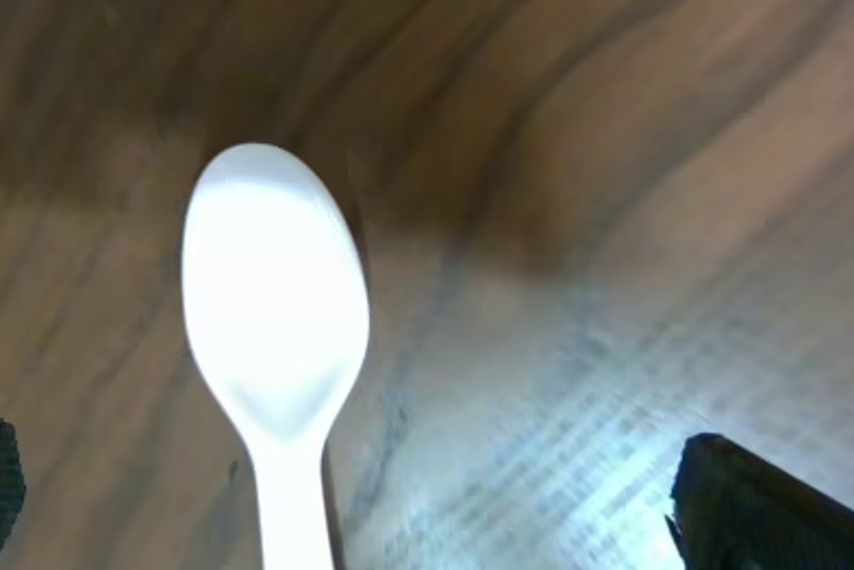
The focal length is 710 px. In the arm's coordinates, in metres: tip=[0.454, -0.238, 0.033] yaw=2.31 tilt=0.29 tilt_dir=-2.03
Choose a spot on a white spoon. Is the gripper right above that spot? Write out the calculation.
White spoon: pixel (272, 268)
Spot straight below the gripper: (363, 380)
Error right in the picture ≈ -0.017 m
Error up in the picture ≈ 0.022 m
Picture right, in the arm's axes = (cos(yaw), sin(yaw)) = (cos(2.31), sin(2.31)) = (-0.674, 0.739)
Picture up, in the arm's axes = (-sin(yaw), cos(yaw)) = (-0.739, -0.674)
Move = error right × picture right + error up × picture up = -0.017 × (-0.674, 0.739) + 0.022 × (-0.739, -0.674) = (-0.005, -0.027) m
Target = tip + move = (0.454, -0.238) + (-0.005, -0.027) = (0.449, -0.265) m
Distance to move = √((-0.005)² + (-0.027)²) = 0.027 m
Lined up (within 0.02 m)? 0.027 ≥ 0.02, so no
